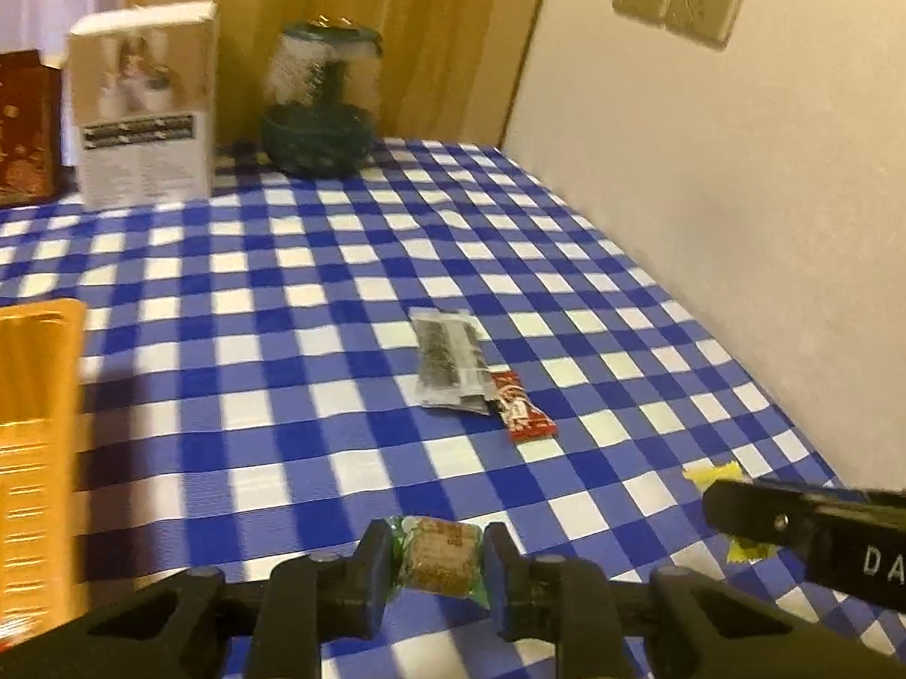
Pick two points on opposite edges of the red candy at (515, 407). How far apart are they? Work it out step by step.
Physical size ≈ 4.9 cm
Edge pixels: (491, 377), (538, 437)
Size in the image = √((538 - 491)² + (437 - 377)²) = 76 px
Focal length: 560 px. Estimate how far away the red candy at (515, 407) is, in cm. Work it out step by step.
Depth = focal length × physical size / size in the image = 560 × 4.9 / 76 = 36.1 cm
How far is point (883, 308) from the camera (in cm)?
31.5
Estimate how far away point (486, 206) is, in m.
0.575
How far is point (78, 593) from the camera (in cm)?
20.8
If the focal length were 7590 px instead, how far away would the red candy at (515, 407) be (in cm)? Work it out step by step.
Depth = focal length × physical size / size in the image = 7590 × 4.9 / 76 = 489.4 cm
